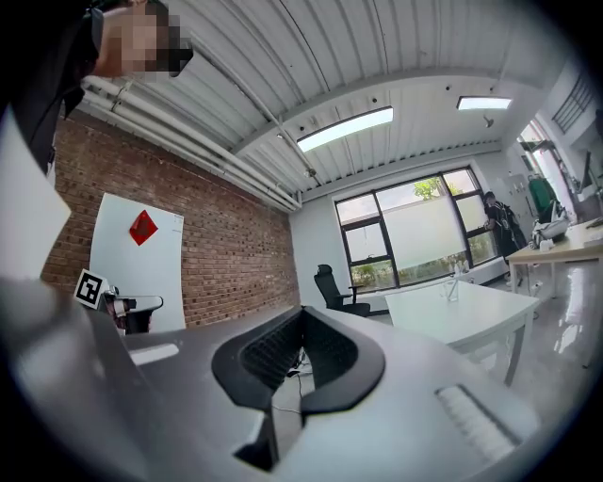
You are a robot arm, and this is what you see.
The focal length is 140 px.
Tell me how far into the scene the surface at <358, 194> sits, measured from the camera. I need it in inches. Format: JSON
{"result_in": 120}
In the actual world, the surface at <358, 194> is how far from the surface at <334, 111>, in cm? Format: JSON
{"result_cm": 195}
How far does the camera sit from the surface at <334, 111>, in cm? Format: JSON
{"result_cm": 139}
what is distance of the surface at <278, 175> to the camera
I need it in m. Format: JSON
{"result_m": 2.50}
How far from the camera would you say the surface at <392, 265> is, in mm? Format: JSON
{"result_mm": 2565}
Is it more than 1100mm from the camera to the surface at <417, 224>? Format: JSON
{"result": true}
